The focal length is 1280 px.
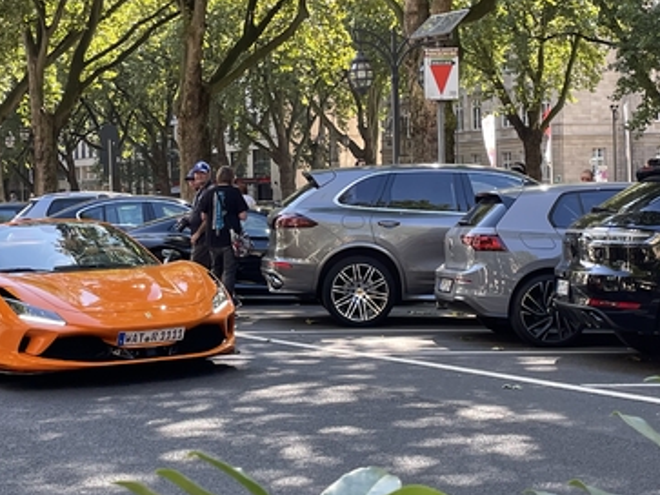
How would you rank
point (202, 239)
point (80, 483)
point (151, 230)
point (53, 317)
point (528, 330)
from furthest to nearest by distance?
point (151, 230), point (202, 239), point (528, 330), point (53, 317), point (80, 483)

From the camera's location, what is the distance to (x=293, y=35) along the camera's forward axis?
3345 centimetres

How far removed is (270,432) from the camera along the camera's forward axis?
7794mm

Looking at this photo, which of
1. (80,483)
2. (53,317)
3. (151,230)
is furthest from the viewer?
(151,230)

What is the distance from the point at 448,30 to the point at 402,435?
9.31 metres

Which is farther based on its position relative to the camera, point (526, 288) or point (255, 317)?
point (255, 317)

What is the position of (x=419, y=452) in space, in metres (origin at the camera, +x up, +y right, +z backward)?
(-1.12, 0.49, -7.10)

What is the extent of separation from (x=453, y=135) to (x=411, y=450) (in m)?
15.9

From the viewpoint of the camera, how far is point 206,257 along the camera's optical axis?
15416 mm

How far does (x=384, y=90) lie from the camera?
5332cm

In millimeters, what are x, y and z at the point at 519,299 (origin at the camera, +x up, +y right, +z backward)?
(-499, 1819, -12525)

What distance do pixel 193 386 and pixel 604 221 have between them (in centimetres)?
369

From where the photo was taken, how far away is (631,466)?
6.80 m

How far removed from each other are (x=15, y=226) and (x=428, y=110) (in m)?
11.2

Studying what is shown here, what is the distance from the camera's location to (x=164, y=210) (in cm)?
2072

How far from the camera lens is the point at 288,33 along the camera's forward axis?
98.1 feet

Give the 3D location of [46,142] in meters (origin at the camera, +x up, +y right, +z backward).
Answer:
(2.83, -7.69, -34.31)

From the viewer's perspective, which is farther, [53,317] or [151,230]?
[151,230]

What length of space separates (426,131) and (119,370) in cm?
1134

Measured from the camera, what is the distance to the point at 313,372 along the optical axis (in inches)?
414

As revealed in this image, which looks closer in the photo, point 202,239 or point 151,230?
point 202,239

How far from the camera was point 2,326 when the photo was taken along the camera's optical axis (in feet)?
32.3

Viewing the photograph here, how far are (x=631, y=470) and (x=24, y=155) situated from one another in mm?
63901
